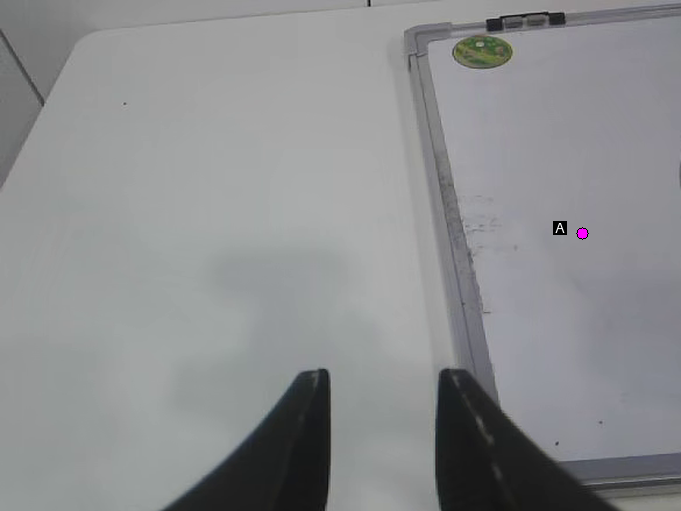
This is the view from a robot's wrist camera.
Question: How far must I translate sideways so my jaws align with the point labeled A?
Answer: Right by 13.9 cm

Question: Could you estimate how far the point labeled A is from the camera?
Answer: Roughly 39.4 cm

